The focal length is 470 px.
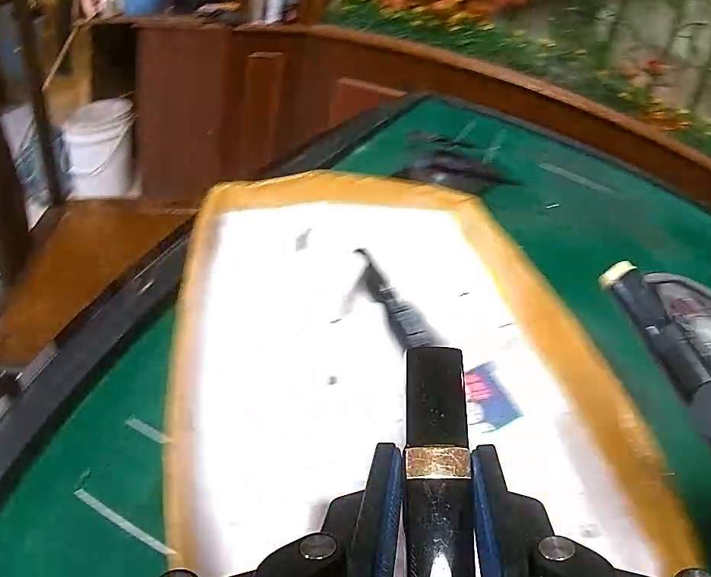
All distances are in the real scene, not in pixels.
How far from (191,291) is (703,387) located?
21.2 centimetres

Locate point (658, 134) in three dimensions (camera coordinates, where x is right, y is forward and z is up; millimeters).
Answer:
(852, 1092, 479)

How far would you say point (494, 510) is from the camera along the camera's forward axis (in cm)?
8.3

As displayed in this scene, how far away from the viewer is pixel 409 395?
12.1 centimetres

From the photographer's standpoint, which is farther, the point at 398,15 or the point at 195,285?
the point at 398,15

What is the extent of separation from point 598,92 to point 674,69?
0.263 meters

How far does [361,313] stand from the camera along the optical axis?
0.263m

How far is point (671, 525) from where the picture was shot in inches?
5.50

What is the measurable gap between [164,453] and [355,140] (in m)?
0.378

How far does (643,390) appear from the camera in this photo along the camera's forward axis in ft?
0.855

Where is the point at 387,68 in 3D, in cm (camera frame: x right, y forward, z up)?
(7.5, 129.5, 66.4)

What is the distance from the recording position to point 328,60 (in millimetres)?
1343

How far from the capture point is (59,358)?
210mm

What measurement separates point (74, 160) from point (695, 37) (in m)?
2.182

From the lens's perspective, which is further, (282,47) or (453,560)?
(282,47)

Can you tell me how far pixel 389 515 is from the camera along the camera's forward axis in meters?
0.088

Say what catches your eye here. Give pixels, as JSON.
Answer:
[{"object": "yellow-rimmed white tray", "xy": [197, 297]}, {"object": "gold band", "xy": [434, 458]}]

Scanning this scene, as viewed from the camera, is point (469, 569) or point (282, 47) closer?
point (469, 569)
